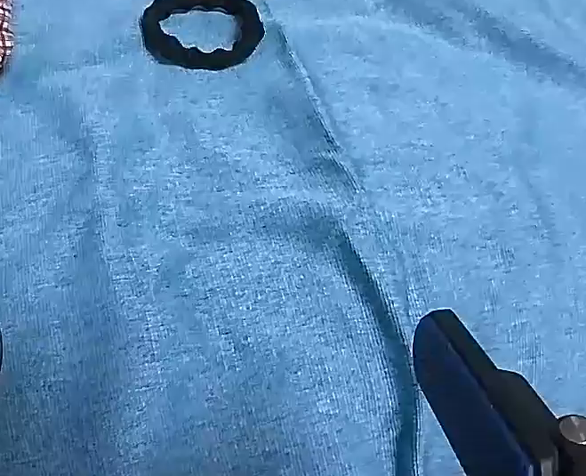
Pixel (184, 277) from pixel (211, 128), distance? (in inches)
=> 2.8
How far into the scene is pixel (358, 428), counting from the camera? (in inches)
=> 7.1
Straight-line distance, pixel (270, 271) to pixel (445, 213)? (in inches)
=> 3.2
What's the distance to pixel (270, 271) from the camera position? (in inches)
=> 7.7
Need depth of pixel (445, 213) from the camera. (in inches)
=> 8.9
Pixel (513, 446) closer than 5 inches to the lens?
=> Yep
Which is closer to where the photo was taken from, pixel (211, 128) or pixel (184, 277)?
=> pixel (184, 277)
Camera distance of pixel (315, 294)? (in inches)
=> 7.7
